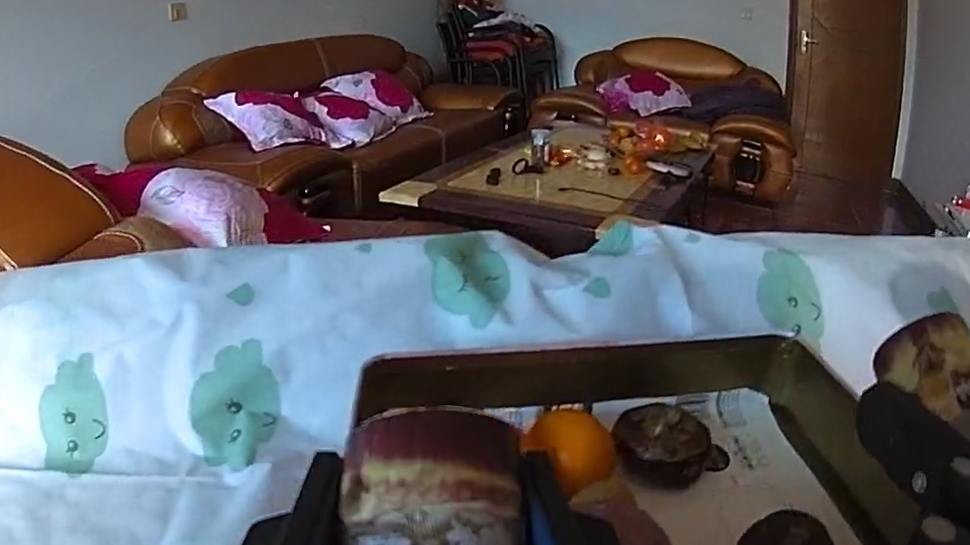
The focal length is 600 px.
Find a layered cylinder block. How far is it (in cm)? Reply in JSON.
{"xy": [433, 496], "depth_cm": 9.4}
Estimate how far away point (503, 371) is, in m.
0.253
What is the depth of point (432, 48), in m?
4.205
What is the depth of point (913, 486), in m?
0.094
